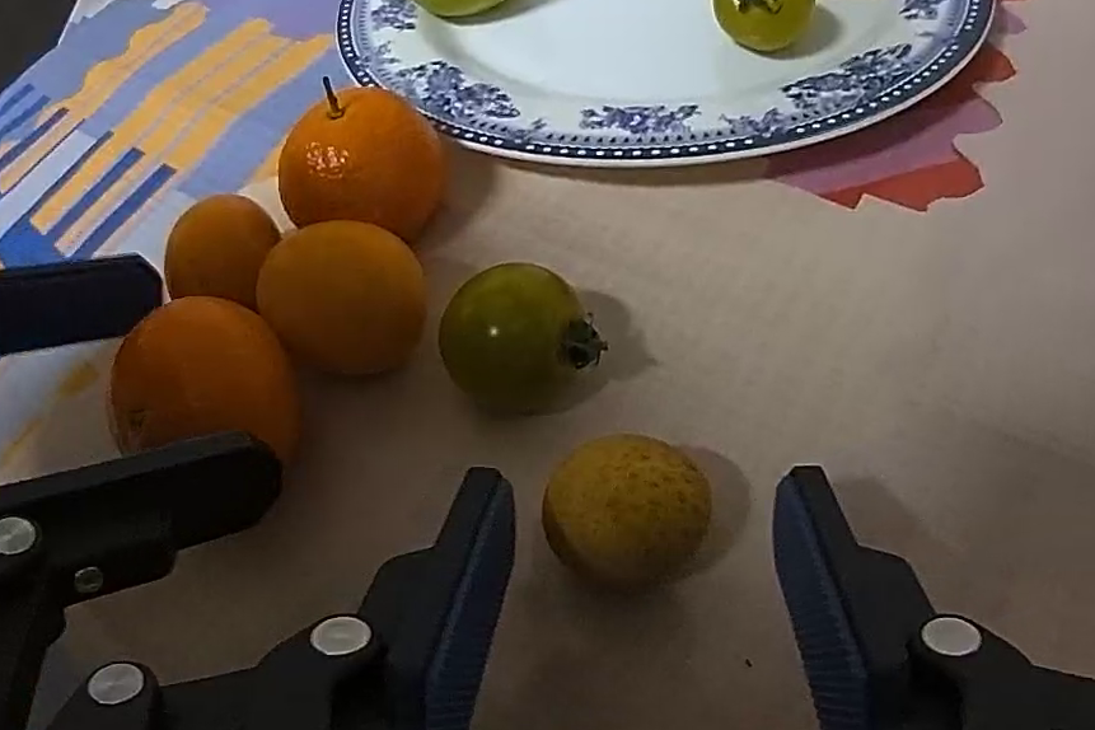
Q: To get to the colourful patterned cloth seen at (1079,293), what vertical direction in the photo does the small green tomato seen at (763,0) need to move in?
1) down
2) up
A: 1
Q: Across the image, toward the small yellow fruit seen at (627,509), which way does the colourful patterned cloth seen at (1079,293) need to go? Left or right?
1) left
2) right
A: 1
Q: Pretend the robot grabs the colourful patterned cloth seen at (1079,293) and brings it to the blue-patterned white plate seen at (633,64). Does the gripper carry it left or right in the frame?
1) right
2) left
A: 2
Q: If the small green tomato seen at (763,0) marks the destination, how far should the blue-patterned white plate seen at (633,64) travel left/right, up/down and forward/back as the camera sees it?
1) right by 4 cm / up by 1 cm / back by 2 cm
2) left by 4 cm / up by 1 cm / back by 2 cm
A: 1
